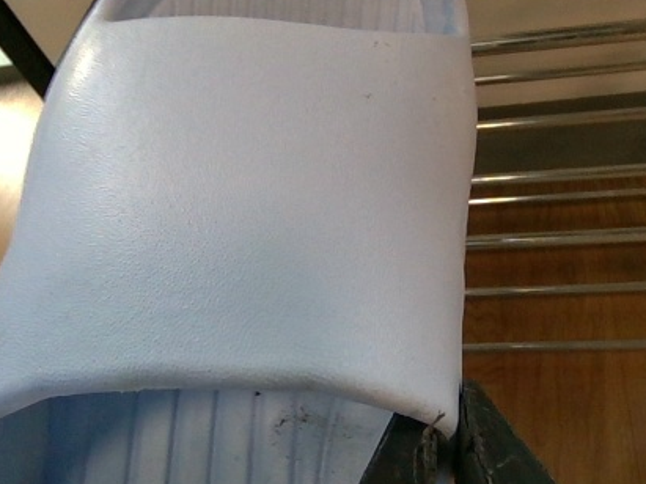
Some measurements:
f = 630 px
- dist the surface at (538, 348) to the pale blue slide @ (253, 190) in mm? A rough figure will do. Format: JSON
- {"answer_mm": 530}
- Could you estimate how far the pale blue slide @ (253, 190) is from the camera in mm? A rough figure will do. Format: JSON
- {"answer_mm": 94}
- What's the camera depth reading for the surface at (453, 16) in mm? A rough figure will do. Format: JSON
- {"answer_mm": 133}
- what depth is the surface at (88, 374) at
In mm, please. A rough figure will do. Format: JSON
- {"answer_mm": 80}
- How far does the surface at (99, 115) lie from the point of view of this shot in mm? A rough figure will do. Format: JSON
- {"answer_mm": 105}
